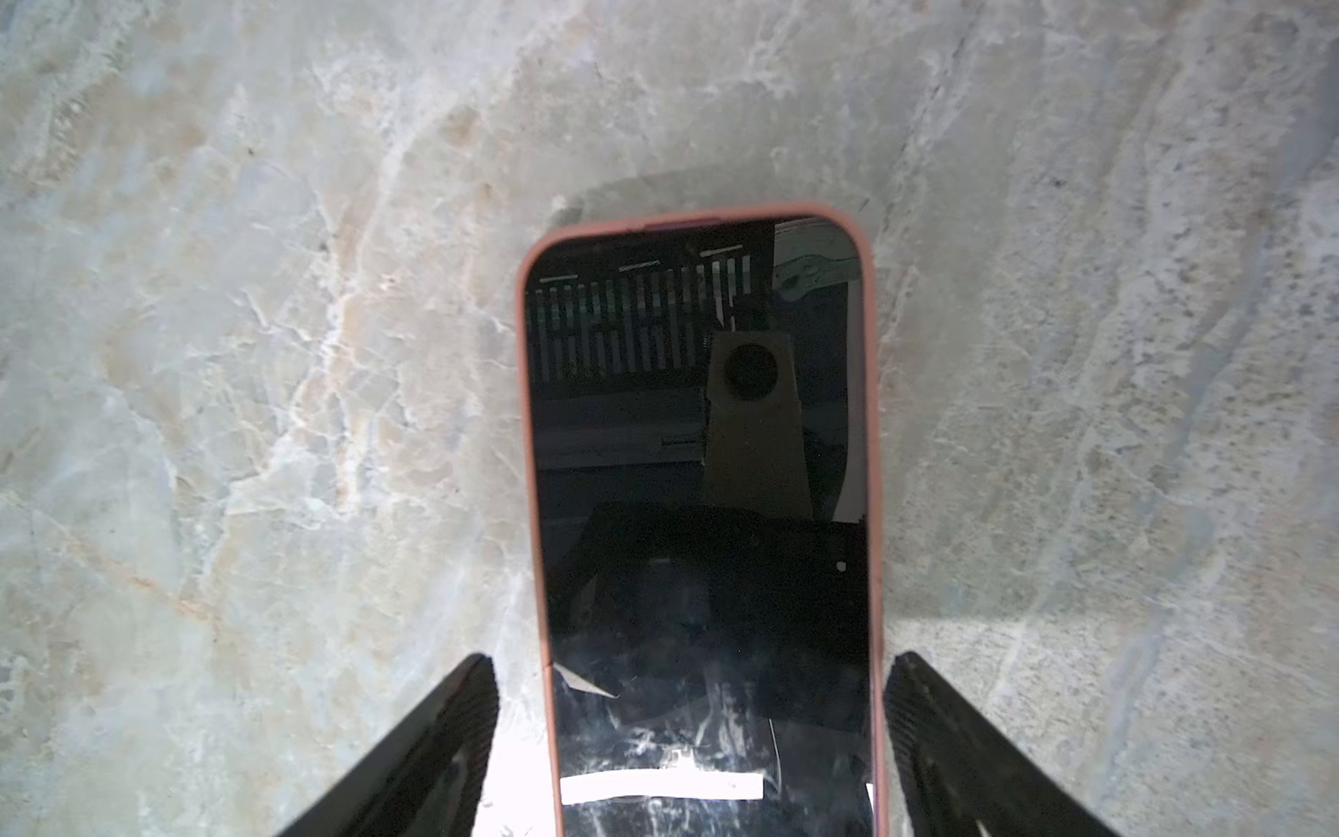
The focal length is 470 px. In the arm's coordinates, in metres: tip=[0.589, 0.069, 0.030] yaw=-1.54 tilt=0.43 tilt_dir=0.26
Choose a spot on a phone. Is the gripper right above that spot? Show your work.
Phone: pixel (694, 335)
Where the gripper would land: (687, 659)
Error right in the image ≈ 0.002 m
Error up in the image ≈ 0.065 m
Image right, in the arm's axes = (cos(yaw), sin(yaw)) = (cos(-1.54), sin(-1.54)) = (0.031, -1.000)
Image up, in the arm's axes = (-sin(yaw), cos(yaw)) = (1.000, 0.031)
Move = error right × image right + error up × image up = 0.002 × (0.031, -1.000) + 0.065 × (1.000, 0.031) = (0.065, 0.000) m
Target = tip + move = (0.589, 0.069) + (0.065, 0.000) = (0.654, 0.069) m
Length of the move = √(0.065² + 0.000²) = 0.065 m
Lined up (within 0.02 m)? 0.065 ≥ 0.02, so no
